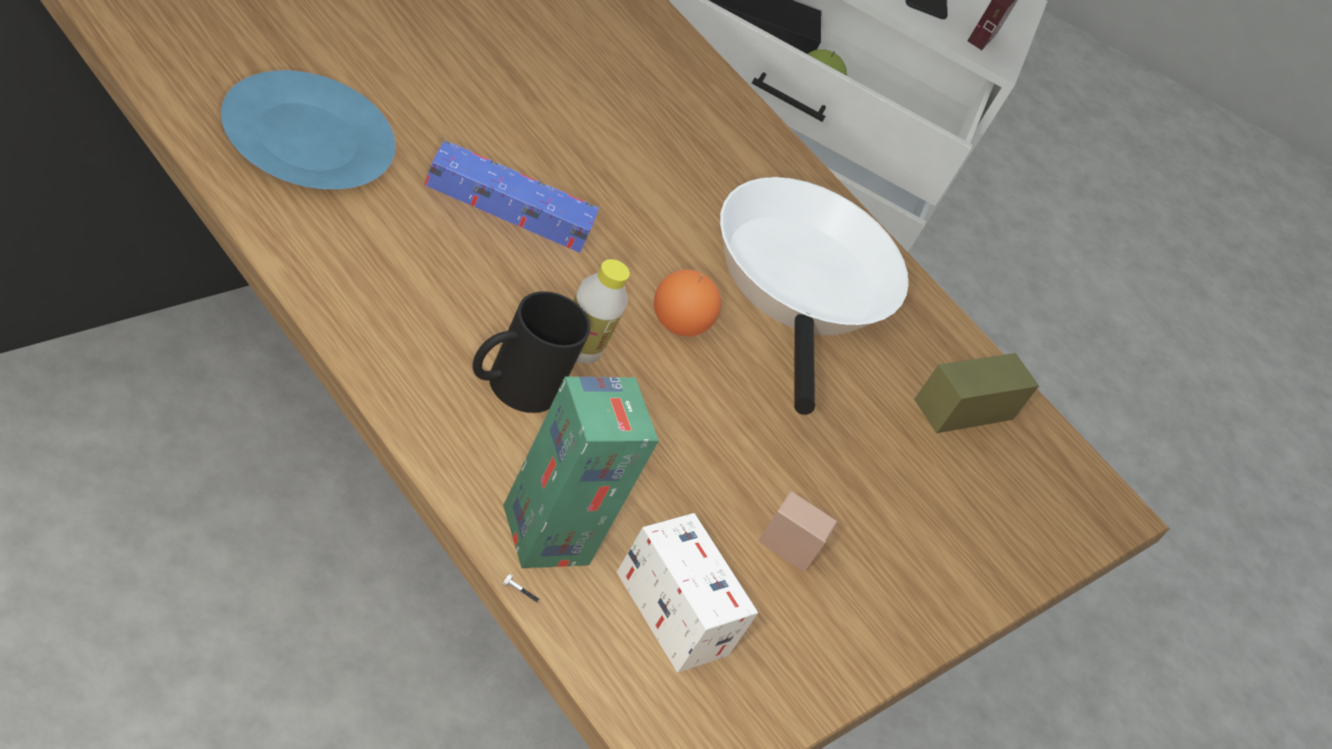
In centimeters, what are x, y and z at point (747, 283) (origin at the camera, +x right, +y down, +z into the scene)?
(9.2, -10.3, 197.5)

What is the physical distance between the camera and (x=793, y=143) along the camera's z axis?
2.243 m

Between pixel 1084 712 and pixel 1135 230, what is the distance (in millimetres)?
1475

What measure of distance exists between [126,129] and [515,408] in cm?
103.4

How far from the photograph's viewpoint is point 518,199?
191.9cm

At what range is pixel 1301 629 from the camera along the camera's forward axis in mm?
3354

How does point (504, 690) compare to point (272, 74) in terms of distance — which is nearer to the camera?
point (272, 74)

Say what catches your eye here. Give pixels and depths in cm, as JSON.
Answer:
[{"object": "pan", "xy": [810, 264], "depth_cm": 208.1}, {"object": "block", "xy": [797, 531], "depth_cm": 172.4}]

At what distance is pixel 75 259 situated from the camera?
8.632ft

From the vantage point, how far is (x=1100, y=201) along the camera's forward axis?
4.121 m

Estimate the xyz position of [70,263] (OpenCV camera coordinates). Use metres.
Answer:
(-0.900, -0.168, 2.632)

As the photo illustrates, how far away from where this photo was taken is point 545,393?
1.743m

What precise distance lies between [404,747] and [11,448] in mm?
738

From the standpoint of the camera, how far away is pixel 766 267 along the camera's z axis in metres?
2.048

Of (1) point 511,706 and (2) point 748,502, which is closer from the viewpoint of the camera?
(2) point 748,502

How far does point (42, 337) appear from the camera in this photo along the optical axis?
272.2 cm

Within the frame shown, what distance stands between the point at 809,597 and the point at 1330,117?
3382 millimetres

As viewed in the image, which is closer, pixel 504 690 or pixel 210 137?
pixel 210 137
